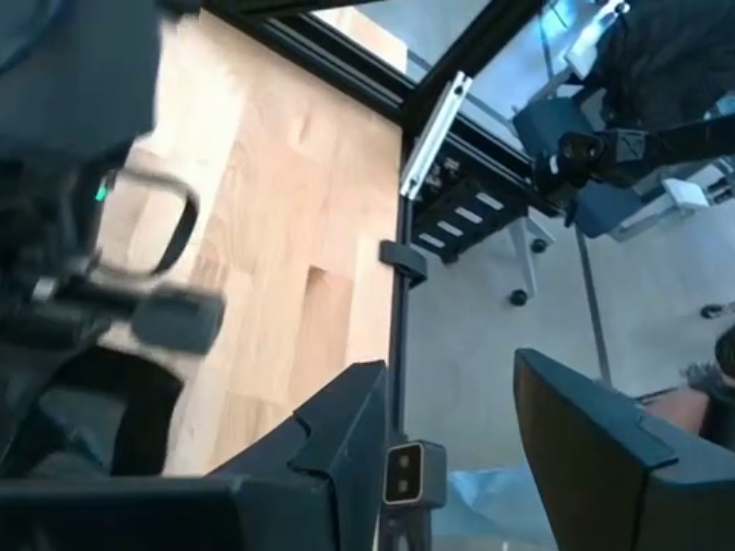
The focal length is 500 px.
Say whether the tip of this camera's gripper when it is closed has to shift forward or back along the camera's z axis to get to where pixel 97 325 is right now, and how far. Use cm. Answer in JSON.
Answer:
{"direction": "forward", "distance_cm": 12.3}

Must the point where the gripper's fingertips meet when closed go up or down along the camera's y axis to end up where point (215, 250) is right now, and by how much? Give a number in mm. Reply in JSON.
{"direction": "up", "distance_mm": 40}

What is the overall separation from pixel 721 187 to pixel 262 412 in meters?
3.980

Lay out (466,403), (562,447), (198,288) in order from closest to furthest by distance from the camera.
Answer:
(562,447), (198,288), (466,403)

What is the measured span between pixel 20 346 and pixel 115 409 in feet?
0.319

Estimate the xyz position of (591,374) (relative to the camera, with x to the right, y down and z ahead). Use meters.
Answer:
(0.912, 0.401, 1.950)

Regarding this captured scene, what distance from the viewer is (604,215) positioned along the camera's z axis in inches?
56.25

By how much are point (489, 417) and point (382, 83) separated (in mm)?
1206

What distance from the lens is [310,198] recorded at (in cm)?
48.4

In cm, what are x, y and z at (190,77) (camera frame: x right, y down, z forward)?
(-16.1, -18.2, 46.6)

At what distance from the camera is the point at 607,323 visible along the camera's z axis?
2.183m

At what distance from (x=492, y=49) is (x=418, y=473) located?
0.428m

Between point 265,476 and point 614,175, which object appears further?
point 614,175

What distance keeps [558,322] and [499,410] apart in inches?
22.93

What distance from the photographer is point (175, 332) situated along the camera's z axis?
0.219 meters

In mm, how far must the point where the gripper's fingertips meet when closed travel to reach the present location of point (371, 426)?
32

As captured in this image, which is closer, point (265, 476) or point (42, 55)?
point (265, 476)

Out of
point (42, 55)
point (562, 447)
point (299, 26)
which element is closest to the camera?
point (562, 447)

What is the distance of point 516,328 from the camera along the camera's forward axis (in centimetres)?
181.0

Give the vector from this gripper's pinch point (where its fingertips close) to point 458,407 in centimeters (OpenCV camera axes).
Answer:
(26.0, 38.3, 138.1)

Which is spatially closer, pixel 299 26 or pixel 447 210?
pixel 299 26

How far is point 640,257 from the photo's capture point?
2.678m

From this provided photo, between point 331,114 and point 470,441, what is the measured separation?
1183 millimetres

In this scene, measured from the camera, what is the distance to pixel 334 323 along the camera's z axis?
1.426 feet

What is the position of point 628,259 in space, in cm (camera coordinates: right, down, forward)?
(141.2, -8.7, 258.5)

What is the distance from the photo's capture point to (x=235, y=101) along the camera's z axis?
48.3 centimetres

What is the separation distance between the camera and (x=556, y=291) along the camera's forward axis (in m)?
2.061
